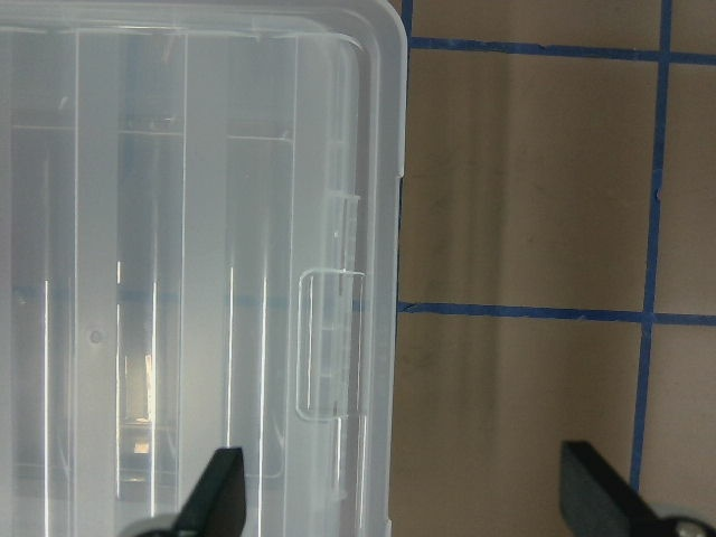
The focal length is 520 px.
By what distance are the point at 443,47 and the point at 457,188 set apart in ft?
0.415

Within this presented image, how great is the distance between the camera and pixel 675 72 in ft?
1.546

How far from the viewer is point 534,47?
46.8cm

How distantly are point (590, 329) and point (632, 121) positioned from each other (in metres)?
0.194

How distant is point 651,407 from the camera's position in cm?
48.7

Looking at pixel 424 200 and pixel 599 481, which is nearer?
pixel 599 481

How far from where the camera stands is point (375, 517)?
314mm

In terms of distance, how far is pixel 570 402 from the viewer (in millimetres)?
486

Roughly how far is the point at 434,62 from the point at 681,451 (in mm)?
431

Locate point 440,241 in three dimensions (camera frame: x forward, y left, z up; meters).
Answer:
(0.476, -0.073, 0.025)

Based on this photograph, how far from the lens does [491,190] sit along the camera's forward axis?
475 millimetres

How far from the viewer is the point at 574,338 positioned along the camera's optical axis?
48.3cm

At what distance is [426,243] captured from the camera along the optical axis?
1.562 feet

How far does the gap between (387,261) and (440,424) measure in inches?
9.99

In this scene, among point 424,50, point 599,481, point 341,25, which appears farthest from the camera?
point 424,50

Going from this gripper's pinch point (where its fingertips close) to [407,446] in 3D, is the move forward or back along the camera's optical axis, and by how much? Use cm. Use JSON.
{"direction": "forward", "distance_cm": 32.6}

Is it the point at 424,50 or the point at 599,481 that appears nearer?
the point at 599,481

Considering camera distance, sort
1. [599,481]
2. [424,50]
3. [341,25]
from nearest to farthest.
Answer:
[599,481], [341,25], [424,50]

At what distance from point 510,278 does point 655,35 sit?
10.05 inches

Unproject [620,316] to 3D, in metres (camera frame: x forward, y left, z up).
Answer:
(0.482, -0.241, -0.044)

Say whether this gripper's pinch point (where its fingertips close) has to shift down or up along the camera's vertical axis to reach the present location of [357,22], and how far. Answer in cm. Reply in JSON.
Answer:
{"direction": "up", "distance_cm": 19.9}

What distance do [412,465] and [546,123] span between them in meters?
0.339

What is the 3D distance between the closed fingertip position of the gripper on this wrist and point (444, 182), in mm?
348

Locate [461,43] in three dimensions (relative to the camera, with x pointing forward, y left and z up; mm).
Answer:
(467, -91, 203)

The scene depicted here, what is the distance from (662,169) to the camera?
476mm

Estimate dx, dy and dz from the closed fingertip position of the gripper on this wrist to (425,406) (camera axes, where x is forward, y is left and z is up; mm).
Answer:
(324, -49, -71)

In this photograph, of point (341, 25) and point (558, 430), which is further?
point (558, 430)
